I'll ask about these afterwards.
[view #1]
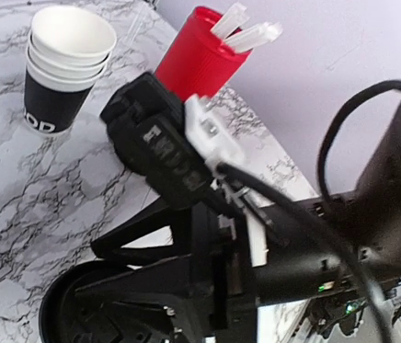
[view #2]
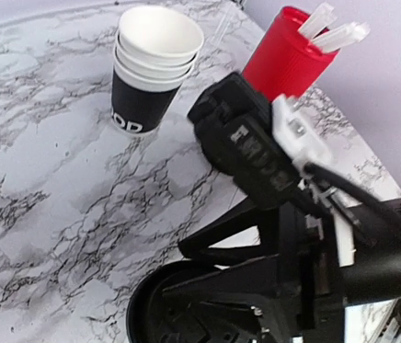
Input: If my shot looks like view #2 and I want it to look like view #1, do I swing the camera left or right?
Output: Right.
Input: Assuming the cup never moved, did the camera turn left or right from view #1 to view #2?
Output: Left.
